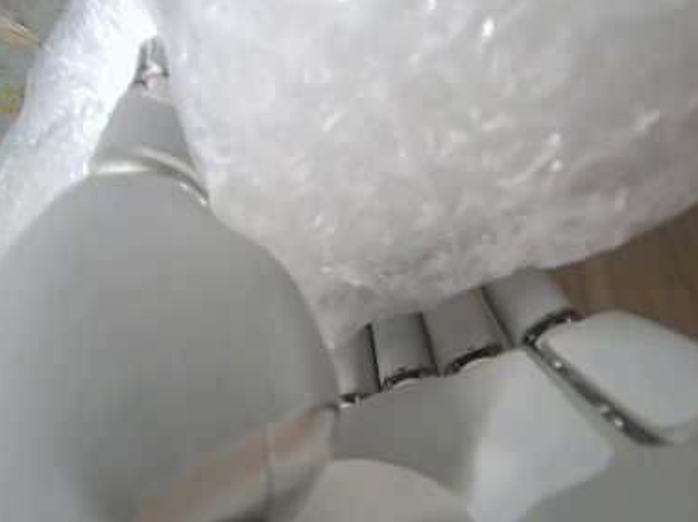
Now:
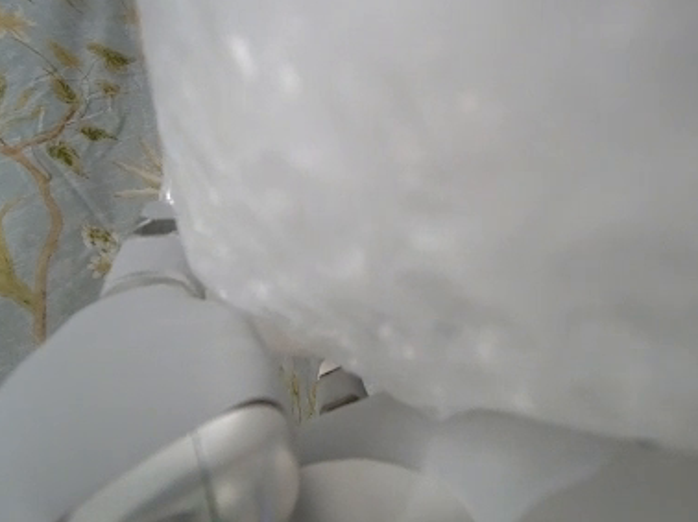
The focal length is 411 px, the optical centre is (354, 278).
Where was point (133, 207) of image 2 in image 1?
hidden
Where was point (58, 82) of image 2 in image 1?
out of view
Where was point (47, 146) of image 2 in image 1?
out of view
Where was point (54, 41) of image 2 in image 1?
out of view
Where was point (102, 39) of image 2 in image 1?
out of view
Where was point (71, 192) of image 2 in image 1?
out of view
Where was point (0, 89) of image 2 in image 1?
out of view
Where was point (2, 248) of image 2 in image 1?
out of view
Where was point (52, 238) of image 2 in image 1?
out of view
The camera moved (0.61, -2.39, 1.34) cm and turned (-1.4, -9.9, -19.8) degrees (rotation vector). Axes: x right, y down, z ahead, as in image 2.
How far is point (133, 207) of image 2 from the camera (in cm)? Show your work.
Match in image 1: hidden, so can't triangulate
Depth ≈ 46.5 cm
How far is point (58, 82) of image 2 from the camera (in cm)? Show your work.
Match in image 1: out of view, so can't triangulate
Depth ≈ 47.4 cm
